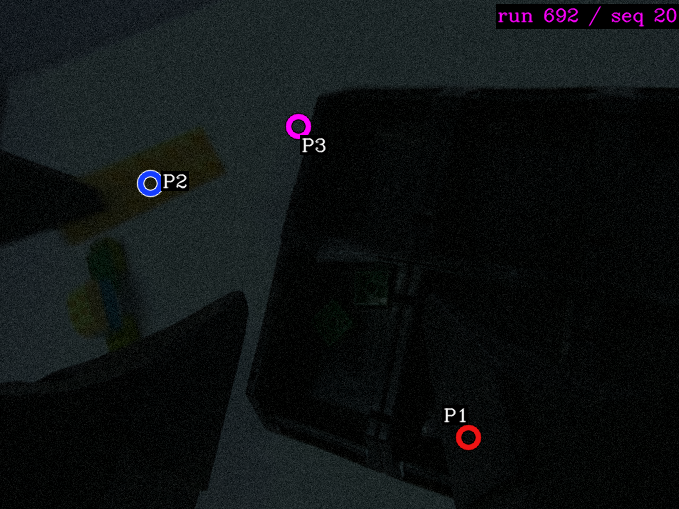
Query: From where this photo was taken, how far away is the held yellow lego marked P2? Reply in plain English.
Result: Estimated at 233 millimeters.
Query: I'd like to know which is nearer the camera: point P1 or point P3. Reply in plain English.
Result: It's point P1.
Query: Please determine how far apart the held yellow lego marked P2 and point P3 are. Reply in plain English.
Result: 281 millimeters or so.
